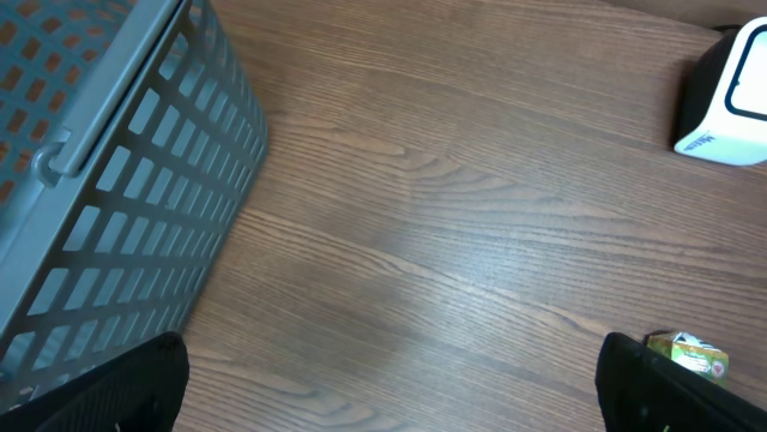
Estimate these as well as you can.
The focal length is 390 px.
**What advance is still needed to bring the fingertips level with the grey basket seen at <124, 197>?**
14.0 cm.

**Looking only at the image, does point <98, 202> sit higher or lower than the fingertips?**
Higher.

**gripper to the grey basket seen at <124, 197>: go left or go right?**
Left.

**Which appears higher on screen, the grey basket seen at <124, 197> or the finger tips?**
The grey basket seen at <124, 197>.

